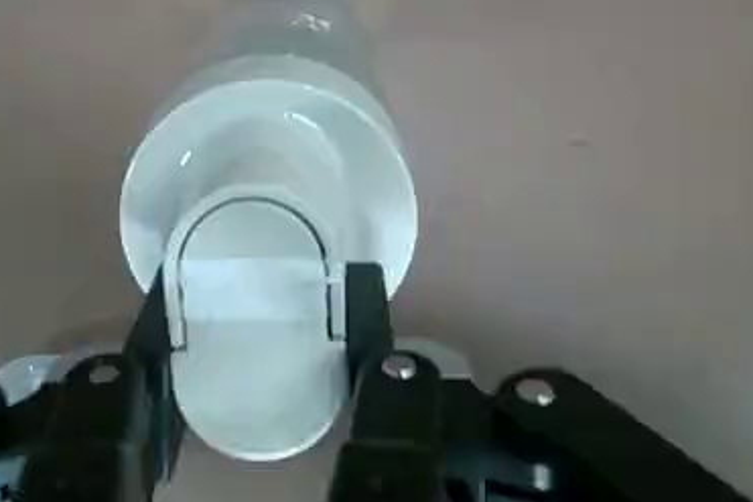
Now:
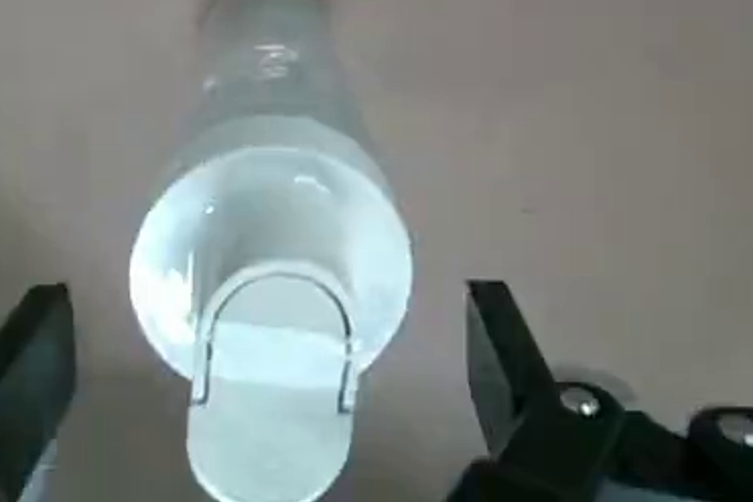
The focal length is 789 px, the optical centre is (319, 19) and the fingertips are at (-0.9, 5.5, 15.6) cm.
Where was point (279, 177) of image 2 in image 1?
[260, 113]
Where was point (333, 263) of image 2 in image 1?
[310, 195]
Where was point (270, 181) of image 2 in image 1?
[251, 117]
